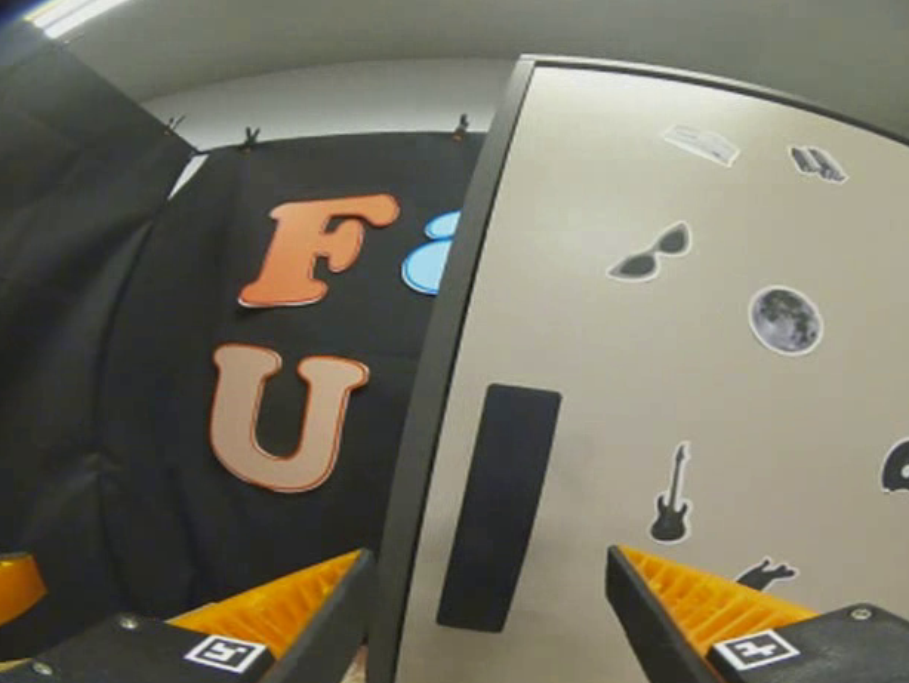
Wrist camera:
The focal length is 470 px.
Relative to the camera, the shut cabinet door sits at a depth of 217 millimetres.
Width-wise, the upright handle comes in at 36 millimetres.
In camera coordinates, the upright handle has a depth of 216 millimetres.
